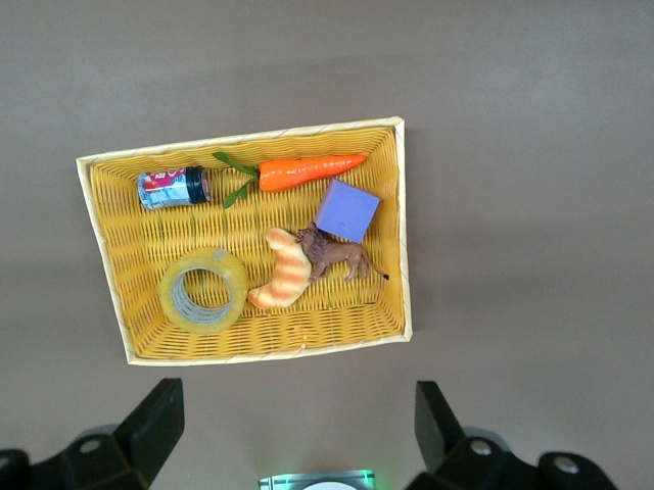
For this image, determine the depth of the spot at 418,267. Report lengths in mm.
Roughly 572 millimetres.
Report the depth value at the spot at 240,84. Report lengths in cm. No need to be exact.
Close to 51 centimetres.
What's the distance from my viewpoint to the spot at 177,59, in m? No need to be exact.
Estimated at 0.50 metres.
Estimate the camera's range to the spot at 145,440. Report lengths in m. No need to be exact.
I'd estimate 0.12 metres.
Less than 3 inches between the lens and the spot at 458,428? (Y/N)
N.
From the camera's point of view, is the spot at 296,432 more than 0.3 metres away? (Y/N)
Y.
